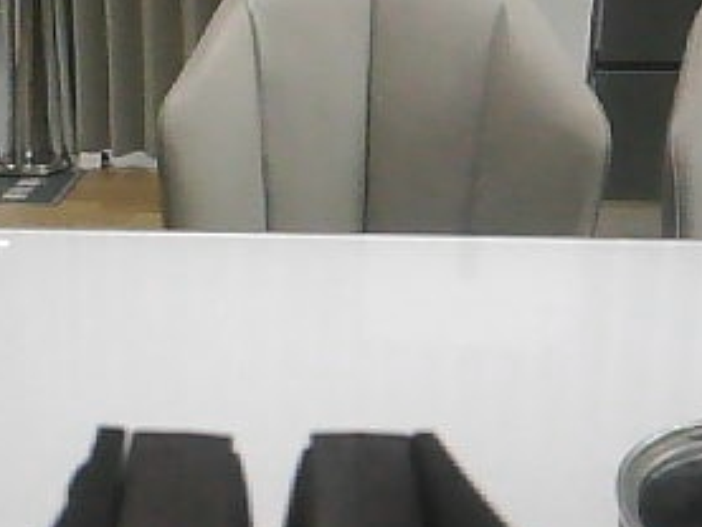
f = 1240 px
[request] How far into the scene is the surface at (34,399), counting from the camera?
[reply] 2 feet
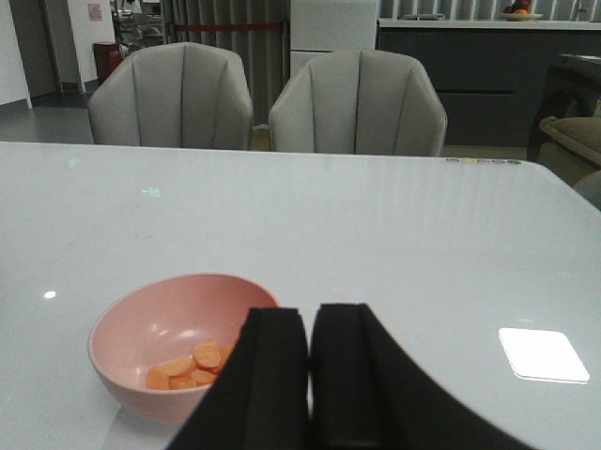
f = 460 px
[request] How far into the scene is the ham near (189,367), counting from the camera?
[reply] 1 foot
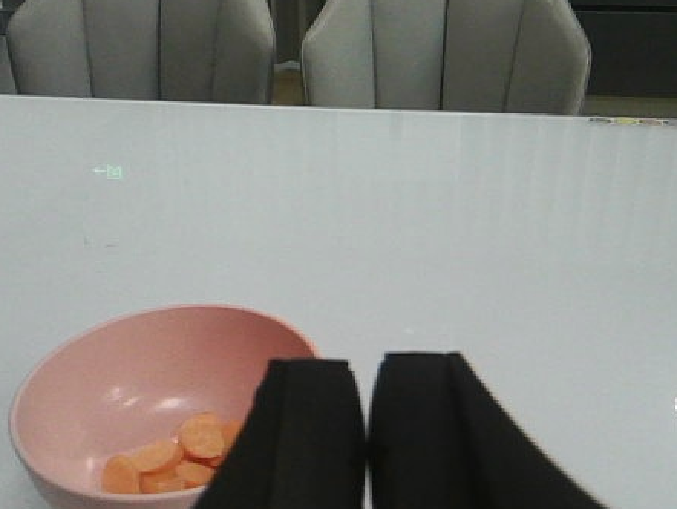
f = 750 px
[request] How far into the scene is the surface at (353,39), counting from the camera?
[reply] 4 feet
